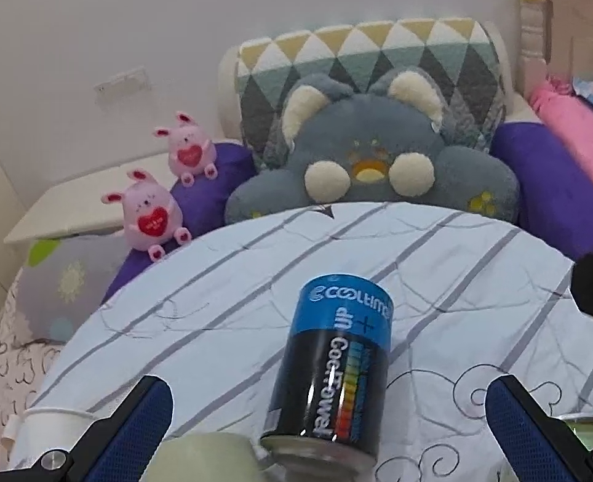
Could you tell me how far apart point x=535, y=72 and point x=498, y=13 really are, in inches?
About 7.9 inches.
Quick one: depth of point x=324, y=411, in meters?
0.172 meters.
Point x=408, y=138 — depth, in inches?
Looks like 29.7 inches.
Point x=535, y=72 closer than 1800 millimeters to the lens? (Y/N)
Y
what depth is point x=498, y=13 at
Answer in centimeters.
The camera is 80.8 centimeters from point x=498, y=13.
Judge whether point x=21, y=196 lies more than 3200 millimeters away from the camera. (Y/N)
N
